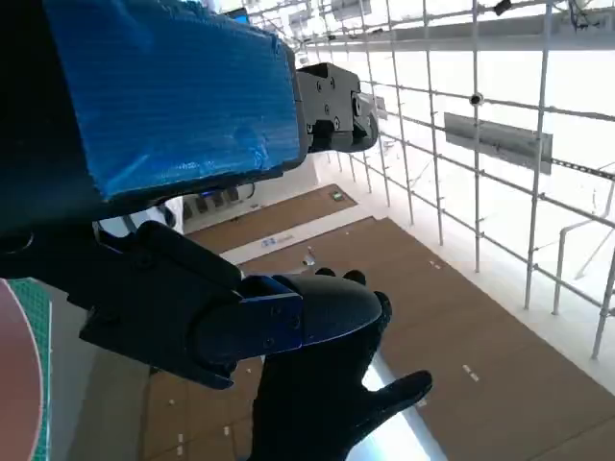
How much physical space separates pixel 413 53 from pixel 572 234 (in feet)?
6.664

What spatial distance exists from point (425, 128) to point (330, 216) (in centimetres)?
141.7

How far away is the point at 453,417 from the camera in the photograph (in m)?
2.095

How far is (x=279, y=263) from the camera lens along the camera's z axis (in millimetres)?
3864

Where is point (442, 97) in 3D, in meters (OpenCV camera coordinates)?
(1.183, -1.178, 3.260)

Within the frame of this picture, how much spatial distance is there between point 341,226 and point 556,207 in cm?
205.3

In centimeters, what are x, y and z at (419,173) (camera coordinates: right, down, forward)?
(120.4, -63.5, 401.0)

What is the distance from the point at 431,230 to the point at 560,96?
174.5 cm

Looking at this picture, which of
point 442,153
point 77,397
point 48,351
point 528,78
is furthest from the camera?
point 442,153

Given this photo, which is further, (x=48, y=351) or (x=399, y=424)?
(x=399, y=424)

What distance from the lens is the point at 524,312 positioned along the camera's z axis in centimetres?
276.0

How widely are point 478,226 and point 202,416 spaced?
2.717 meters

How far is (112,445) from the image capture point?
77.57 inches

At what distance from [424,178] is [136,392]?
3230 millimetres

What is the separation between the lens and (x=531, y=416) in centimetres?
201.4

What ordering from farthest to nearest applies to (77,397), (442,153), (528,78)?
(442,153)
(528,78)
(77,397)

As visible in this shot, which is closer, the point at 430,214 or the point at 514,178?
the point at 514,178

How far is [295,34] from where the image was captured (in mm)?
4632

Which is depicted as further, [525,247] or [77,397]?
[525,247]

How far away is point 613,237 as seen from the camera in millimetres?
2462

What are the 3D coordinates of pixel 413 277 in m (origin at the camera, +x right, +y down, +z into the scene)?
(0.895, 0.369, 3.146)

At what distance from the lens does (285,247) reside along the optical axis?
4.079 meters

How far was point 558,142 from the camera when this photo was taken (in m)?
2.433
